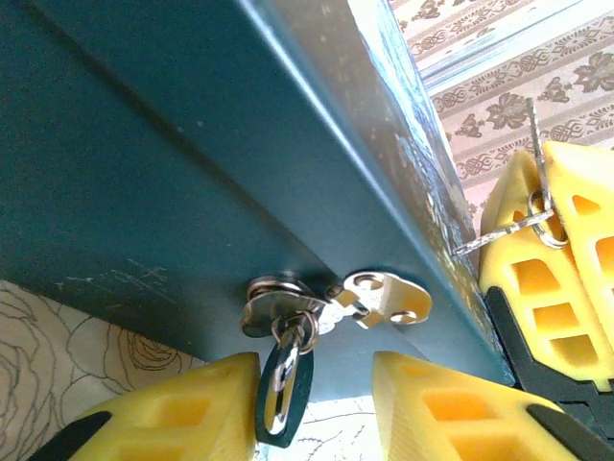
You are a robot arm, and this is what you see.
Measured from the camera, the point at (490, 242) is ten centimetres away.
In this image, the depth of the point at (462, 62) is roughly sixty-six centimetres.
Comparing the point at (119, 337) and the point at (1, 230), the more distant object is the point at (119, 337).
The range from the camera to the point at (66, 226) is six centimetres.
The depth of the point at (575, 114) minus the depth of the point at (90, 377) comes out to fifty centimetres.
